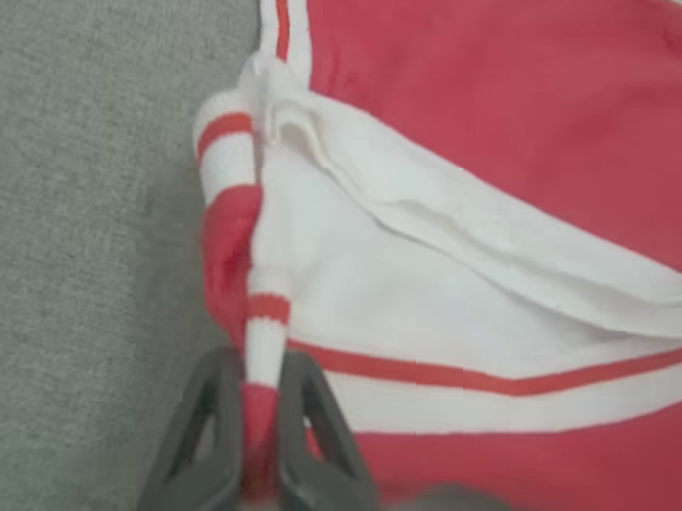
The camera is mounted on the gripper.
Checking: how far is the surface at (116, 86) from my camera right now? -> Approx. 162 millimetres
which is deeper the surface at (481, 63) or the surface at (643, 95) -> The surface at (643, 95)
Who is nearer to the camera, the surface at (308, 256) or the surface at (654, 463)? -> The surface at (308, 256)
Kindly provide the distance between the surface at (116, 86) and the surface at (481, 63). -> Approx. 128 millimetres
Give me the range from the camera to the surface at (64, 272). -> Approx. 128 millimetres
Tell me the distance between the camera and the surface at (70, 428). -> Approx. 112 millimetres
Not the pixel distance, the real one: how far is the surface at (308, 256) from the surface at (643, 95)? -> Approx. 199 millimetres
